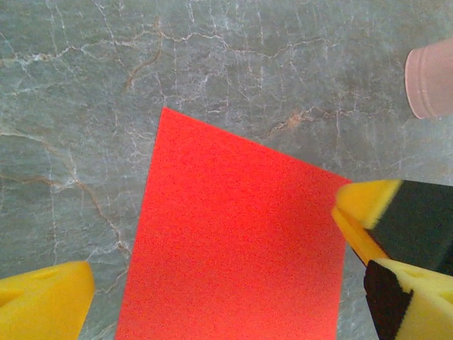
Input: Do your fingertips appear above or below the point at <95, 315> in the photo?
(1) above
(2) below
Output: 1
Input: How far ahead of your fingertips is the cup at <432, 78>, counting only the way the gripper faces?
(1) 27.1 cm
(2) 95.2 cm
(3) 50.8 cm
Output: 1
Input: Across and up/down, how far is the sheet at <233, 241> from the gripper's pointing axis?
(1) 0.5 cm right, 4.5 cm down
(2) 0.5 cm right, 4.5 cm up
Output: 1
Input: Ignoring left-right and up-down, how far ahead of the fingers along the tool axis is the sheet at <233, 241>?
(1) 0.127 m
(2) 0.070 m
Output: 2
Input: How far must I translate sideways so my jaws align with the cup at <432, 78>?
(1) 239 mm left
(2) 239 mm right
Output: 2
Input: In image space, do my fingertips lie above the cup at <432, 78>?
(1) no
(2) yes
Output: 1
